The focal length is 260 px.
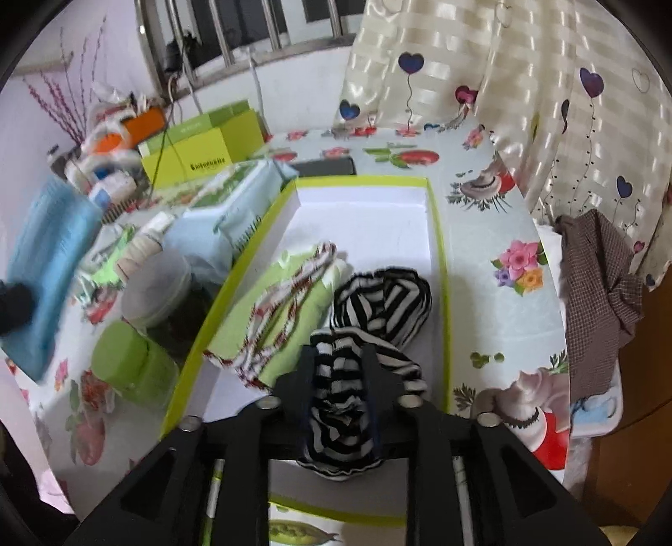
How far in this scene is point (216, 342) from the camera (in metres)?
0.138

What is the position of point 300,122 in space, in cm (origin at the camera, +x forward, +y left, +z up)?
(47.5, 7.6, 35.3)

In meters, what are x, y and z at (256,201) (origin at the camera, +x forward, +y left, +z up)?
(0.212, 0.070, 0.074)

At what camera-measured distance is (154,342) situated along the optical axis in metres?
0.147

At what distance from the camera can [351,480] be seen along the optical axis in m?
0.107

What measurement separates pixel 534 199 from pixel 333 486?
1.761 feet

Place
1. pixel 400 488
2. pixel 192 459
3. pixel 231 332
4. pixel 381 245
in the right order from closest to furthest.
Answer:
pixel 192 459
pixel 400 488
pixel 231 332
pixel 381 245

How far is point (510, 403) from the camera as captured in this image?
0.115 meters

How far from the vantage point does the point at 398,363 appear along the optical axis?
0.374 ft

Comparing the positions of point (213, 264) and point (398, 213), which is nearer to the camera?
point (213, 264)

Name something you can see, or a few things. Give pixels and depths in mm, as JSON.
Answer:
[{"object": "green cup", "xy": [130, 366], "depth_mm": 117}, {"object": "black-and-white striped sock", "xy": [336, 412], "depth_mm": 102}, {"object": "green-rimmed white tray", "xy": [441, 269], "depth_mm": 157}]

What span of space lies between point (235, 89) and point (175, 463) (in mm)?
654

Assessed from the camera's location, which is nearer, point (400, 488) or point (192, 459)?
point (192, 459)

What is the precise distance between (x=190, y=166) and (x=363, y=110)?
1.152ft

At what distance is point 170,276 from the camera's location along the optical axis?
0.156 meters

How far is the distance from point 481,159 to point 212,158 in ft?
1.433

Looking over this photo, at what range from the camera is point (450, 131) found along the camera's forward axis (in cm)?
36.1

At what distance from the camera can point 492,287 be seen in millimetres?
169
